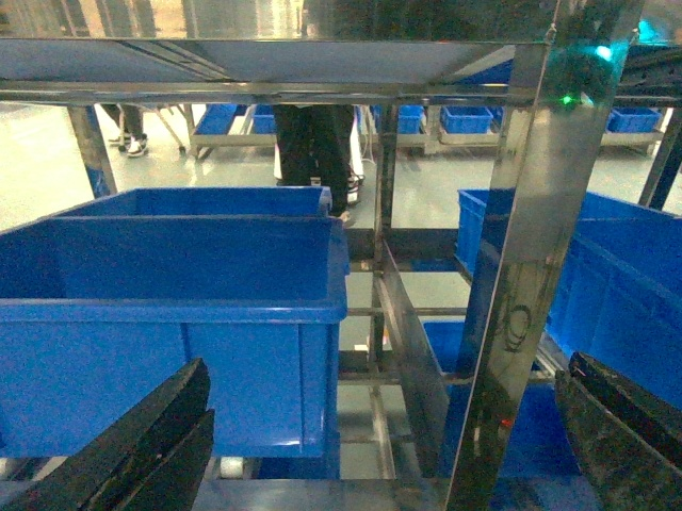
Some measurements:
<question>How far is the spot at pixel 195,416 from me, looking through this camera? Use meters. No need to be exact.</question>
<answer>Around 0.09 meters</answer>
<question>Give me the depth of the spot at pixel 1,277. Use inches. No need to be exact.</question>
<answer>Around 22 inches</answer>
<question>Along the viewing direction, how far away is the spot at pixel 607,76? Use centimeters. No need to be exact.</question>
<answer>Around 19 centimeters</answer>
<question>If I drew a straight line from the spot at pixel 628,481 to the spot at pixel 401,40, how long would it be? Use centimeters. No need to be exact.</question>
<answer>Around 18 centimeters</answer>
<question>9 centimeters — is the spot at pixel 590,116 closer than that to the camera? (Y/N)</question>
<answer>N</answer>
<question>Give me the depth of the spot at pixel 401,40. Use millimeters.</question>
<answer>Around 185 millimeters</answer>
